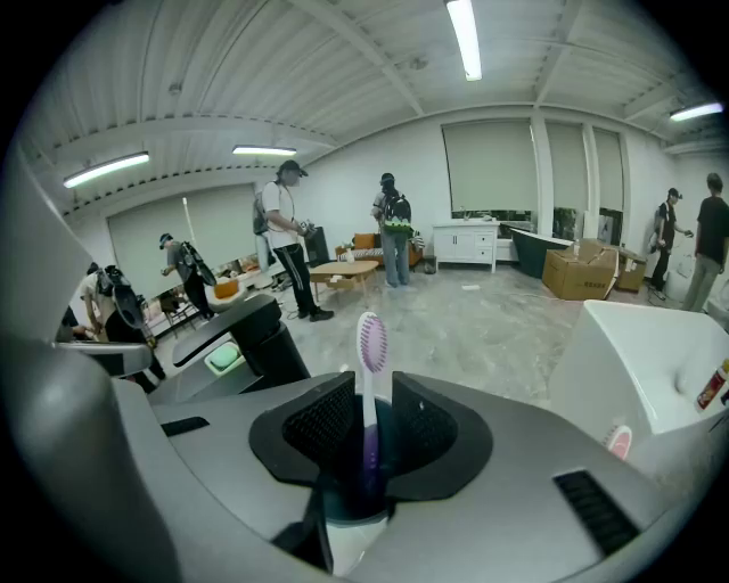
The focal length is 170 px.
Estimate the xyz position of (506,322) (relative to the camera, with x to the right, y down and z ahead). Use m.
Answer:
(1.187, 0.291, 1.326)

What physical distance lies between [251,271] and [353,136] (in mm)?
3663

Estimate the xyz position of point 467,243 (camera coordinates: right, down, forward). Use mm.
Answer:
(1392, -717, 2364)

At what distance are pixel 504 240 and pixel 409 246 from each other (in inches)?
63.47

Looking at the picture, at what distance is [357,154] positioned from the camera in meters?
2.998

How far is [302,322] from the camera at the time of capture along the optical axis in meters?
1.924

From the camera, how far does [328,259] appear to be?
453.7cm

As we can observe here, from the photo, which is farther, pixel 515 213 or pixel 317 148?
pixel 317 148

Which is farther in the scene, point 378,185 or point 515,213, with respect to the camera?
point 378,185

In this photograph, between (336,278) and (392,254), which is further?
(392,254)

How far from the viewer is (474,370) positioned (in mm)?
998

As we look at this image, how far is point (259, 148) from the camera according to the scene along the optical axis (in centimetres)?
192.8

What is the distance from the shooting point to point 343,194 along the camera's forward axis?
11.573 feet

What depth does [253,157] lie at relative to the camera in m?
2.631

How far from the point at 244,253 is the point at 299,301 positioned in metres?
3.161

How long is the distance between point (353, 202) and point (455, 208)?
210.1 cm

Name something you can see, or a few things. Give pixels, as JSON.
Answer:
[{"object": "dark-rimmed cup", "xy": [342, 506]}]

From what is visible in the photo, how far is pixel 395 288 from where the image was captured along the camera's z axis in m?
2.390
